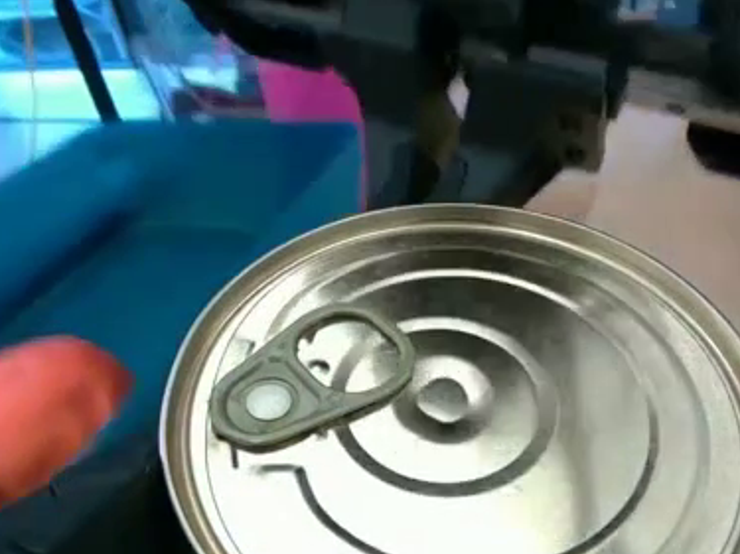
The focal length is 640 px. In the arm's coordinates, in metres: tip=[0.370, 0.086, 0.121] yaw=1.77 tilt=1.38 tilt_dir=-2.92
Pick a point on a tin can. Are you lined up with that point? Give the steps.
Tin can: pixel (474, 434)
Spot straight below the gripper: (430, 433)
Gap right in the image ≈ 0.005 m
Gap up in the image ≈ -0.022 m
Image right, in the arm's axes = (cos(yaw), sin(yaw)) = (cos(1.77), sin(1.77)) = (-0.198, 0.980)
Image up, in the arm's axes = (-sin(yaw), cos(yaw)) = (-0.980, -0.198)
Move = gap right * image right + gap up * image up = 0.005 * (-0.198, 0.980) + (-0.022) * (-0.980, -0.198) = (0.021, 0.009) m
Goal = tip + move = (0.370, 0.086) + (0.021, 0.009) = (0.391, 0.095) m
Length of the move = sqrt(0.021^2 + 0.009^2) = 0.023 m
Lined up (within 0.02 m)? 0.023 >= 0.02, so no
